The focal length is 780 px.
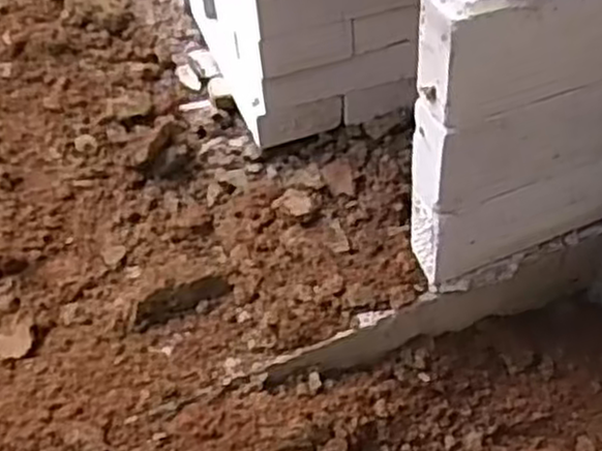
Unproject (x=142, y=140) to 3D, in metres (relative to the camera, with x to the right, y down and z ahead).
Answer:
(-0.299, -0.170, 1.580)

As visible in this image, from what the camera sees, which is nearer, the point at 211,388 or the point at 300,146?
the point at 211,388

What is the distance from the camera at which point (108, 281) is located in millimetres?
1480

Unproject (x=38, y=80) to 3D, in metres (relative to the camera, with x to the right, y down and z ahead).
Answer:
(-0.523, -0.302, 1.685)

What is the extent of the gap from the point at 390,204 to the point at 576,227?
0.351 meters

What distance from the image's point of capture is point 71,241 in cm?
153.0

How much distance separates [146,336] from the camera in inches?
53.40

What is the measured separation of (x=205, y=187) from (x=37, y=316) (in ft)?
1.215

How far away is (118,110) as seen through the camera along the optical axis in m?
1.652

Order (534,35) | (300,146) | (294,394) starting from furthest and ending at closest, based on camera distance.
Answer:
(300,146) → (294,394) → (534,35)

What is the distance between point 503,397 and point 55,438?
735 mm

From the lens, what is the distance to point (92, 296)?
1448 mm

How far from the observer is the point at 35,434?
4.139ft

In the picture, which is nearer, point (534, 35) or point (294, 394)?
point (534, 35)

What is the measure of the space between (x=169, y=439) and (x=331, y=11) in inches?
29.47

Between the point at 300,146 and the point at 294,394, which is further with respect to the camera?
the point at 300,146

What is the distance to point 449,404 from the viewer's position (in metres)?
1.394

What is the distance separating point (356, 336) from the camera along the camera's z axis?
136.4cm

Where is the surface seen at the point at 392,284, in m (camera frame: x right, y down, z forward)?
(0.161, 0.101, 1.358)

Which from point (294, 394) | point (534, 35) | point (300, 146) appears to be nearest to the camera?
point (534, 35)

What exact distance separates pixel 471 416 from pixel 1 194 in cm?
95.4

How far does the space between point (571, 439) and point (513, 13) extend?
0.791 meters

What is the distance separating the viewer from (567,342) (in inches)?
57.88
